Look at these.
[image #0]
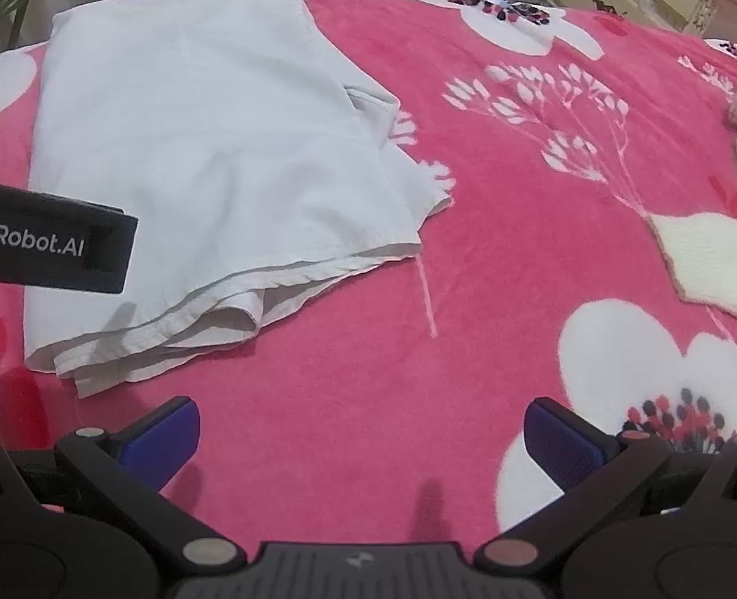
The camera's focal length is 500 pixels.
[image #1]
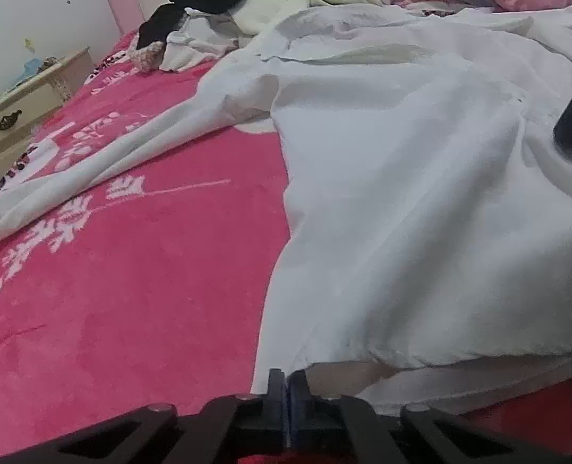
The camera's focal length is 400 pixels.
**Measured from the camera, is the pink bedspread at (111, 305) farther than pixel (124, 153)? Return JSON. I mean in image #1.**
{"answer": false}

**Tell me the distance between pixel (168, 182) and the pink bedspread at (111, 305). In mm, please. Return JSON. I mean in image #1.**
{"answer_mm": 131}

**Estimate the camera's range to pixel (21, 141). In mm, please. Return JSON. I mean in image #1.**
{"answer_mm": 1221}

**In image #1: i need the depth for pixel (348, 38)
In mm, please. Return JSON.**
{"answer_mm": 515}

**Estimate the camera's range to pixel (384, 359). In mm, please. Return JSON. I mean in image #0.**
{"answer_mm": 257}

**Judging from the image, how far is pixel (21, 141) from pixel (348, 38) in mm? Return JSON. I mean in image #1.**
{"answer_mm": 1290}

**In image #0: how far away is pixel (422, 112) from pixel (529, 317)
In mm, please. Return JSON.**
{"answer_mm": 173}

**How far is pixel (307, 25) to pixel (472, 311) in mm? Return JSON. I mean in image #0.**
{"answer_mm": 251}

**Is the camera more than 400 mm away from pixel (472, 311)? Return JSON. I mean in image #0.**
{"answer": false}

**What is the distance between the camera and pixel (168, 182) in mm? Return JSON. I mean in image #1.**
{"answer_mm": 326}

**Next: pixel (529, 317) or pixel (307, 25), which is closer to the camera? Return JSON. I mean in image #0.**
{"answer": "pixel (529, 317)"}

